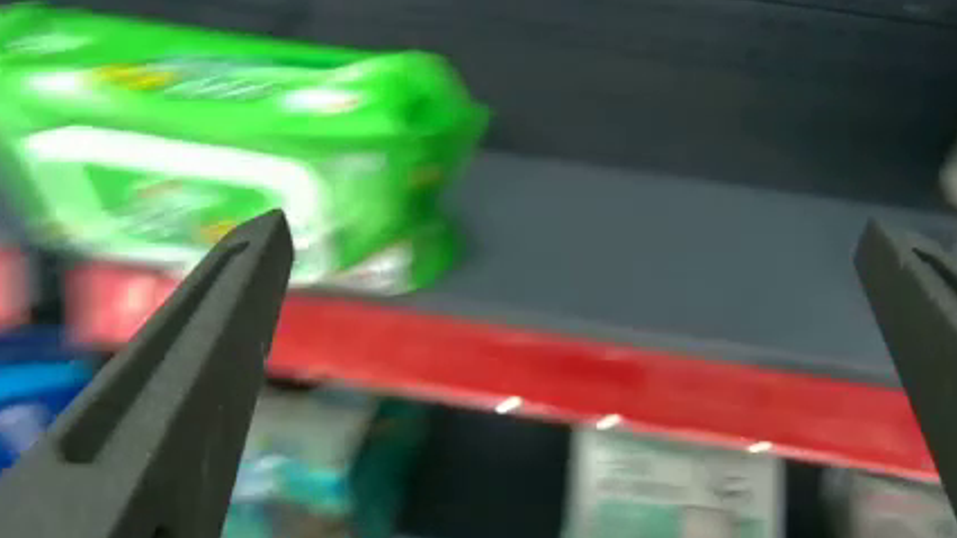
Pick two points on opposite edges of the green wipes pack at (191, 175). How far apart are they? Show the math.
Real size ≈ 10.9 cm
Edges: (180, 272), (209, 30)
Size in pixels = sqrt((209 - 180)^2 + (272 - 30)^2) = 244 px
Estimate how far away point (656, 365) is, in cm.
33.2
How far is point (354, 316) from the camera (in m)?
0.346
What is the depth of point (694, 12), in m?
0.534
